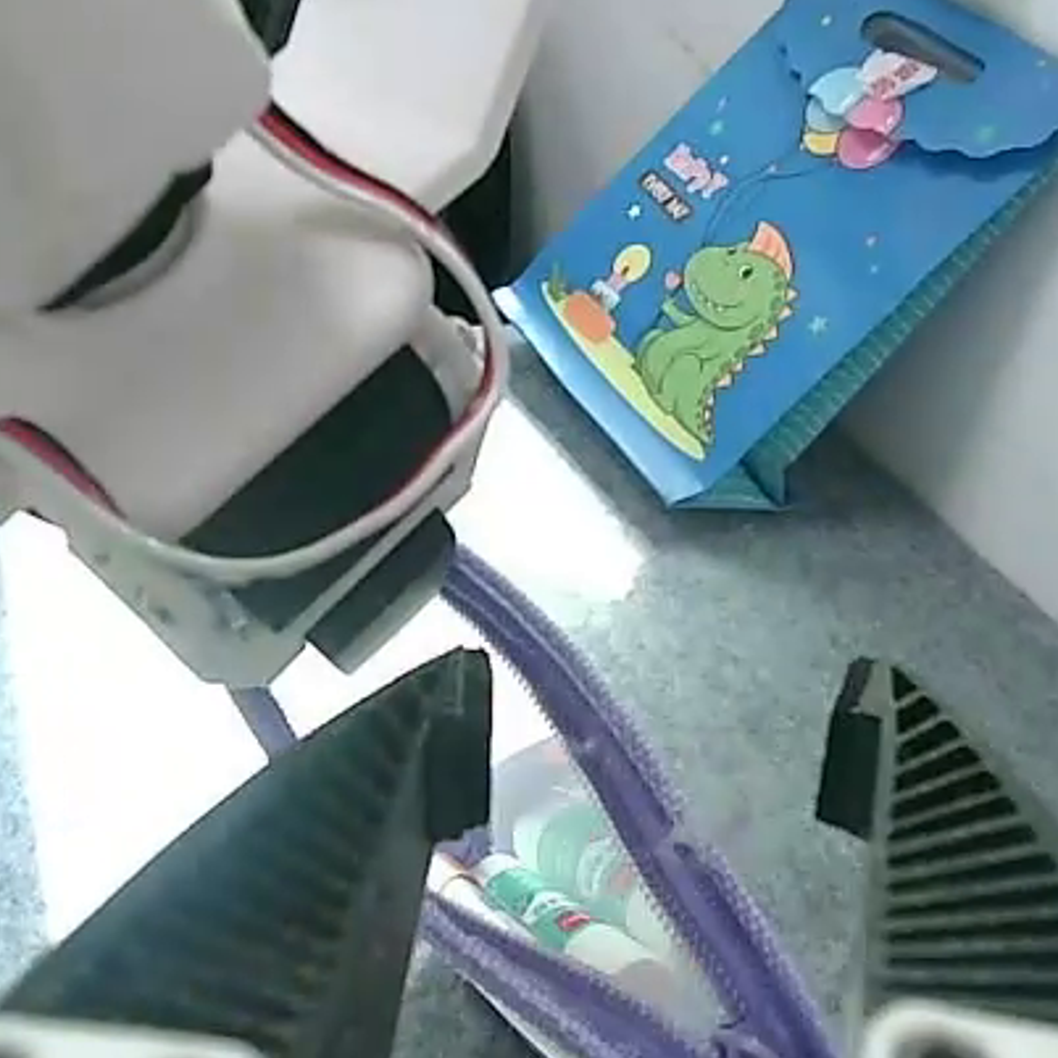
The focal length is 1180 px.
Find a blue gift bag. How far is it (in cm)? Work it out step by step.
Position in the image: (806, 217)
Opposite edges: (609, 433), (970, 11)
Size in pixels = √((970 - 609)² + (433 - 11)²) = 555 px
Actual size ≈ 24.6 cm
Distance = focal length × actual size / size in pixels = 1180 × 24.6 / 555 = 52.3 cm
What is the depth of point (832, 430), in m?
0.649
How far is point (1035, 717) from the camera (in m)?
0.490
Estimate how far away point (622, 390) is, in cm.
56.5
